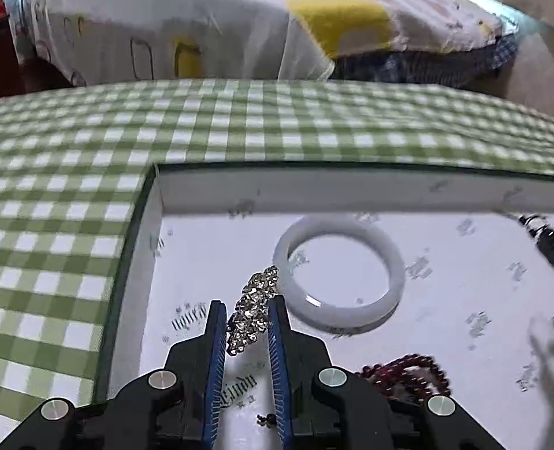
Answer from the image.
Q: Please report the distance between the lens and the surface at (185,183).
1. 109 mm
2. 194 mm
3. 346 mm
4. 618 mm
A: 2
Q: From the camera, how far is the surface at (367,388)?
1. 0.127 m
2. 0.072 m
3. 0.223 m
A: 2
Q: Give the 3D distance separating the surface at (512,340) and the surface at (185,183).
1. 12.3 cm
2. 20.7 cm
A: 2
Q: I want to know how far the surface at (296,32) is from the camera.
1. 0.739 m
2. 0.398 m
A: 2
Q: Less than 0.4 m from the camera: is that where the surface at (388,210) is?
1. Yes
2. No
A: 1
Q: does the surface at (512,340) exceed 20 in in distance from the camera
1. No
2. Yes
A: 1
